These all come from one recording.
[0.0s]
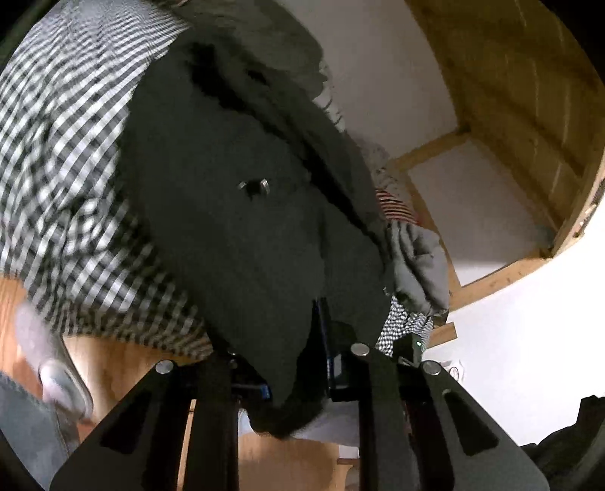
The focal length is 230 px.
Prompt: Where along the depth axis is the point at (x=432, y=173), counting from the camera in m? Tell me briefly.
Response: It's about 1.5 m away.

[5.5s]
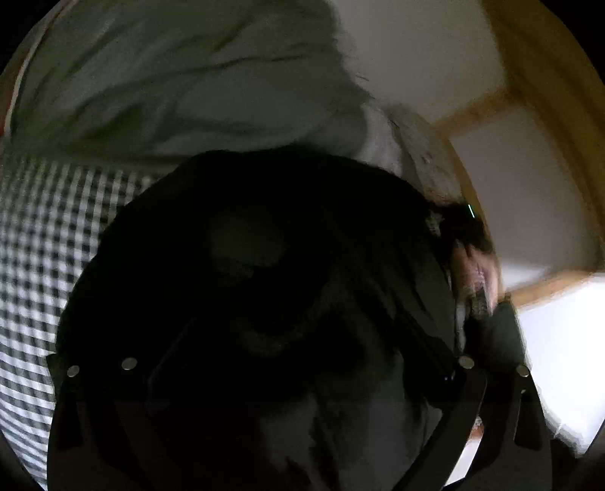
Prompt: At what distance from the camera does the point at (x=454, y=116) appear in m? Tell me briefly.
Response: Its depth is about 1.0 m.

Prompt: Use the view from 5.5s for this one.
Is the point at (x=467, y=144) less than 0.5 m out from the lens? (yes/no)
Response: No

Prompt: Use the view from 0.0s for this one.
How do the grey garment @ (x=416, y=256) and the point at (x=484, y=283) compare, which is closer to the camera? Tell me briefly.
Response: The grey garment @ (x=416, y=256) sits closer.

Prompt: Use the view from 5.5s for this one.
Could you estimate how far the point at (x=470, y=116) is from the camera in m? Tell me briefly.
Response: The point at (x=470, y=116) sits about 1.0 m away.

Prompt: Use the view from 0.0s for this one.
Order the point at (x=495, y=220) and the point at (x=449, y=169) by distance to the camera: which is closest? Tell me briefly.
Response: The point at (x=495, y=220) is closer.

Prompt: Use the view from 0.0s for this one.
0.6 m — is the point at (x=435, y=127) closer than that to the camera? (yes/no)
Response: No

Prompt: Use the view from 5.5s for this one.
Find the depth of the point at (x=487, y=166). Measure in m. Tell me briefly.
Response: Approximately 0.9 m.

